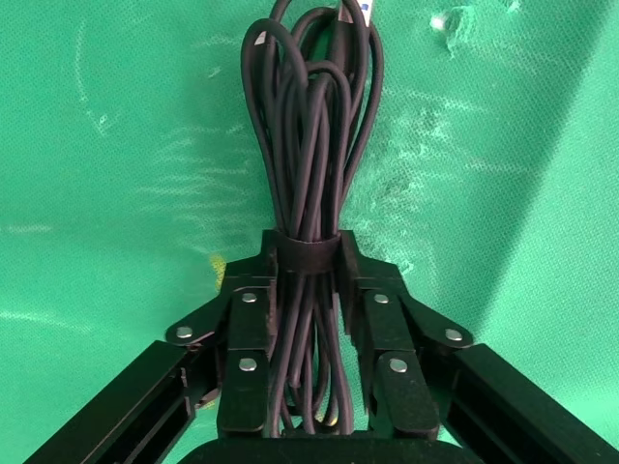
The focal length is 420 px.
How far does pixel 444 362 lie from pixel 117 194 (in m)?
0.135

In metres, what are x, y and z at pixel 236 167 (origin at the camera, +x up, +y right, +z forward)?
(0.025, -0.029, 0.164)

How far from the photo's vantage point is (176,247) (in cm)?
17.2

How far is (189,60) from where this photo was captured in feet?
0.507

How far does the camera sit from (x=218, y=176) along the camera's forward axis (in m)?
0.165

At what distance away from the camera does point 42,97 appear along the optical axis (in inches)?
6.15

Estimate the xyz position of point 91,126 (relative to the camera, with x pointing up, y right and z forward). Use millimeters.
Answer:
(41, -85, 159)

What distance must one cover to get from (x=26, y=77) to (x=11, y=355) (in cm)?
12.2

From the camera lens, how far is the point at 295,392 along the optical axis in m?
0.163

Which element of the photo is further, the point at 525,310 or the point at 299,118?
the point at 525,310

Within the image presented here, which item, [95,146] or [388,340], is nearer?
[388,340]

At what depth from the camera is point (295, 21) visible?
15.2cm

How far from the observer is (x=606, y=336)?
0.608 ft

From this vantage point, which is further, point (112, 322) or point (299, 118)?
point (112, 322)

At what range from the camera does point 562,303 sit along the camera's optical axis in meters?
0.181

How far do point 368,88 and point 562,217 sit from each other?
3.66 inches

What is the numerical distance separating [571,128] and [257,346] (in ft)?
0.473

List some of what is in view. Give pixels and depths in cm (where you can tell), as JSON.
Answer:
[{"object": "green mat", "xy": [47, 145], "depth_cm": 16.0}, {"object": "data cable", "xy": [310, 156]}]
